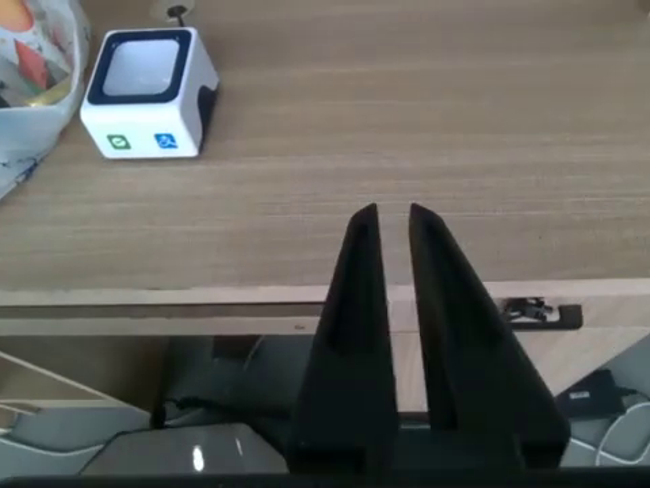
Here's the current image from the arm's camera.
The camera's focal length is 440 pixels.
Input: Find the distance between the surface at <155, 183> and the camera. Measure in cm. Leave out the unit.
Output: 41.1
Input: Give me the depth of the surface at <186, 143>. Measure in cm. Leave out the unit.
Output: 39.6
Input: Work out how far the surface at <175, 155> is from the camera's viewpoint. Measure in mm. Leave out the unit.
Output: 411
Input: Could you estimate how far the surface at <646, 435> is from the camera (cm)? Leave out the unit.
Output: 89.3
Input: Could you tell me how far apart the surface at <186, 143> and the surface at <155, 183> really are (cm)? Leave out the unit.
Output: 4.9
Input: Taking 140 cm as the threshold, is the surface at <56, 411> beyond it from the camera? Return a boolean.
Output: false
